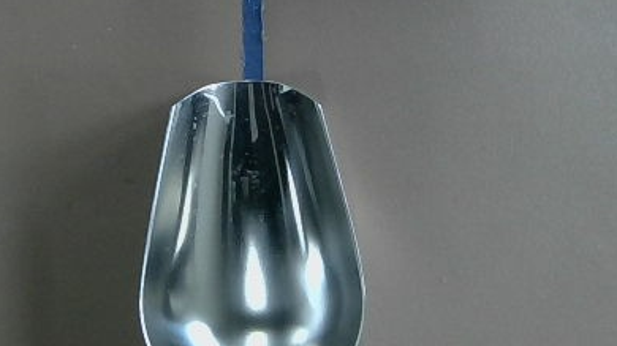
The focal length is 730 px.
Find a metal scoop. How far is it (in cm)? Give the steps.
Position in the image: (250, 261)
Edges: (141, 276), (363, 276)
Size in pixels = 363 - 141 = 222 px
Physical size ~ 9.8 cm
Distance = focal length * physical size / size in pixels = 730 * 9.8 / 222 = 32.2 cm
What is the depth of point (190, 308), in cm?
33.0
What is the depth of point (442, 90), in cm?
35.1
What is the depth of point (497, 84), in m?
0.348
